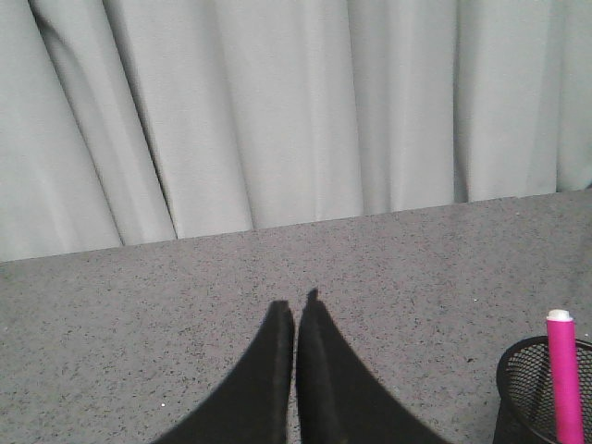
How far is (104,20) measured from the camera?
0.499 meters

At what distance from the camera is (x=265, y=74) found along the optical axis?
0.578 meters

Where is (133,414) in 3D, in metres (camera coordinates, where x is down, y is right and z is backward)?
(0.179, -0.139, -0.391)

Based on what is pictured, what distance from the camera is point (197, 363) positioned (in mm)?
433

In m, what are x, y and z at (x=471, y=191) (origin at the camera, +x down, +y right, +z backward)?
(-0.017, 0.254, -0.666)

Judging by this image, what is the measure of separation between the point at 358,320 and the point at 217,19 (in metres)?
0.380

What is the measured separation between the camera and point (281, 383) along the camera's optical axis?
0.076 metres

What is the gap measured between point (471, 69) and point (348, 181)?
0.697ft

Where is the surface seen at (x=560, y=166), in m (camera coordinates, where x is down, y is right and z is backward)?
(-0.054, 0.388, -0.678)

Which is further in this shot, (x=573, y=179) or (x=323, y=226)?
(x=573, y=179)

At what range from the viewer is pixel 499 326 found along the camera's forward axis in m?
0.445

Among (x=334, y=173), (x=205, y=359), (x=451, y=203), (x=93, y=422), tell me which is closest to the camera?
(x=93, y=422)

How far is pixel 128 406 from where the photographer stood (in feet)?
1.309

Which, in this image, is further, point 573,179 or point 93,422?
point 573,179

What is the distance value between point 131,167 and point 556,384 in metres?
0.490

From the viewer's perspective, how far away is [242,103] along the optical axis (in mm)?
593

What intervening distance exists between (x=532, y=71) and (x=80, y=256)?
62.4 centimetres

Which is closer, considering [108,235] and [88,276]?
[88,276]

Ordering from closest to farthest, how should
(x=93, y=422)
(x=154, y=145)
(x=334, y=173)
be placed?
(x=93, y=422), (x=154, y=145), (x=334, y=173)

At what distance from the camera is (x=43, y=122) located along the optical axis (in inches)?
21.17

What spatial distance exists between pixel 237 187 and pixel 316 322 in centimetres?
52.4

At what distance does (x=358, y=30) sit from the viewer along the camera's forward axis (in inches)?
22.12

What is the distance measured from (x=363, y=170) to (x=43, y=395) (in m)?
0.449
